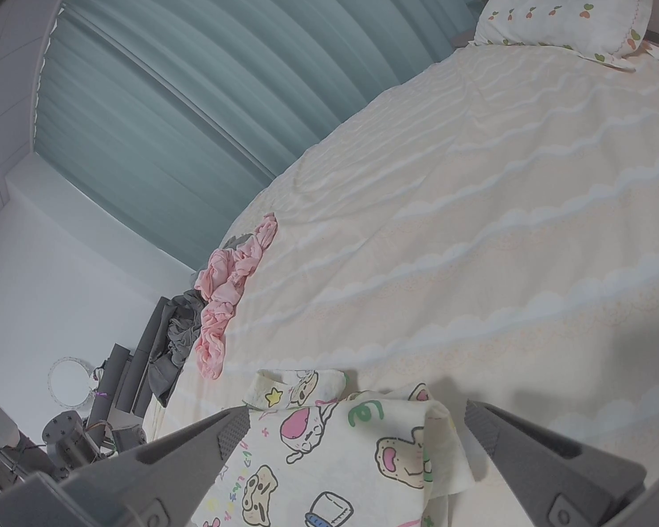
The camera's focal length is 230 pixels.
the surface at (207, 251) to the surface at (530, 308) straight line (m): 2.510
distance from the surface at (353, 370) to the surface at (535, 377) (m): 0.139
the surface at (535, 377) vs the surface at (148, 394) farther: surface at (148, 394)
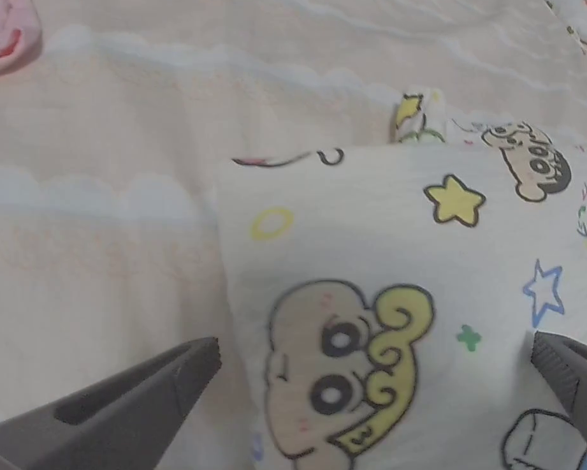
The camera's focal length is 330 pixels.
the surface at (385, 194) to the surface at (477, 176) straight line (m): 0.039
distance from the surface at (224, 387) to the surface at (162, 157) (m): 0.082
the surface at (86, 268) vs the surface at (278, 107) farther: surface at (278, 107)
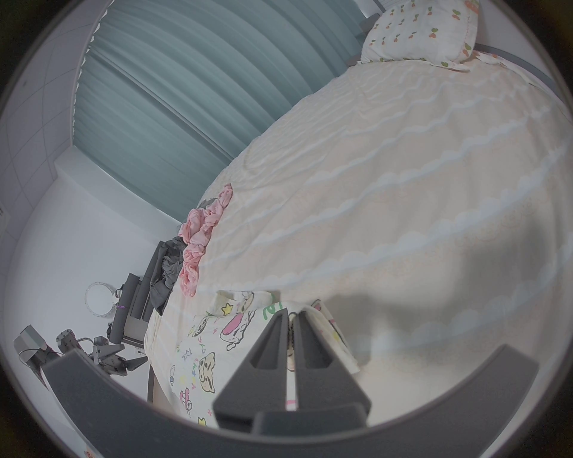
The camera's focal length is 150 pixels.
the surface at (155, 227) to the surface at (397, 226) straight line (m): 2.867
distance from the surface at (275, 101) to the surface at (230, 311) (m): 1.394
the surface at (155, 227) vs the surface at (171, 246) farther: surface at (155, 227)
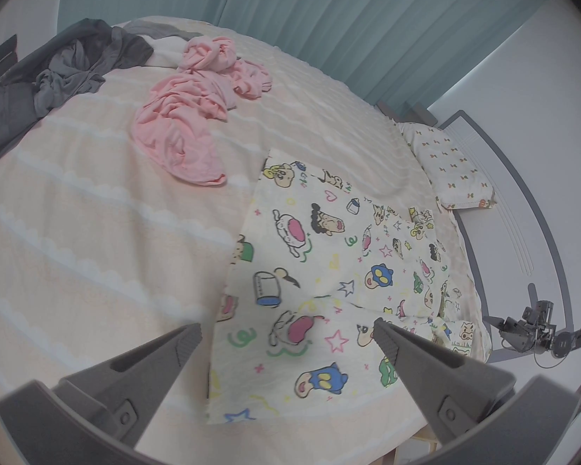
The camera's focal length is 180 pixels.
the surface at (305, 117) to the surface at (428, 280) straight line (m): 0.474
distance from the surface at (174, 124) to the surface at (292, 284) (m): 0.227
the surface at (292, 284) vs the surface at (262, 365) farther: surface at (292, 284)
